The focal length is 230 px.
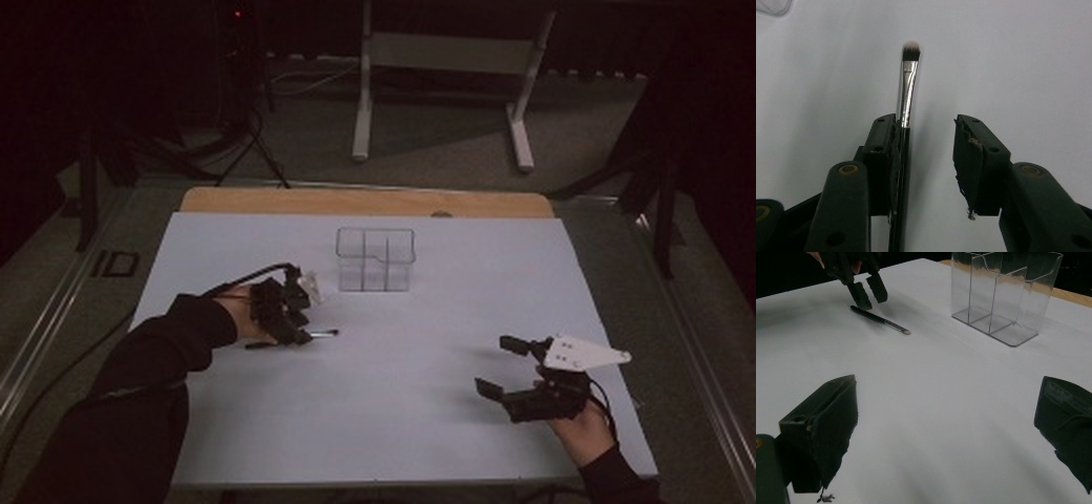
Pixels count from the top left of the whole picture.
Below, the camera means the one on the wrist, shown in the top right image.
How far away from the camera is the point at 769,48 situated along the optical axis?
0.138 meters

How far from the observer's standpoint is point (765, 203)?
0.190ft

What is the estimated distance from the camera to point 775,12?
0.137 m

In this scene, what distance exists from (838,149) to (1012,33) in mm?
131

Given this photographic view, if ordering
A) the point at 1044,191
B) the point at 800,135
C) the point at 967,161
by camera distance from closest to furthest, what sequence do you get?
the point at 1044,191
the point at 967,161
the point at 800,135

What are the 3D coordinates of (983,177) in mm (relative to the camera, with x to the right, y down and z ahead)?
(19, 17, 77)

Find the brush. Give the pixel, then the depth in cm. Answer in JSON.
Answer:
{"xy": [909, 87], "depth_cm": 14.2}

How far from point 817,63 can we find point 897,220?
109 millimetres

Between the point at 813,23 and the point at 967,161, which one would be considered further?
the point at 813,23

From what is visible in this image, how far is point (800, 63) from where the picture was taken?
0.139 metres

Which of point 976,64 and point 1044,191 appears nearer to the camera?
point 1044,191

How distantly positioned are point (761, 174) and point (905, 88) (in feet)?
0.346

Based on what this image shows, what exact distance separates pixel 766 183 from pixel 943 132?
0.377ft

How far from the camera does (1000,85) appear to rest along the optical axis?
0.145m

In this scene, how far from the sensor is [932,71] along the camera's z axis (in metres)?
0.143

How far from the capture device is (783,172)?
0.444 feet

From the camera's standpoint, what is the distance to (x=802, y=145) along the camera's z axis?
137 millimetres

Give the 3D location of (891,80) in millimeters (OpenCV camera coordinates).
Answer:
(-21, -29, 141)
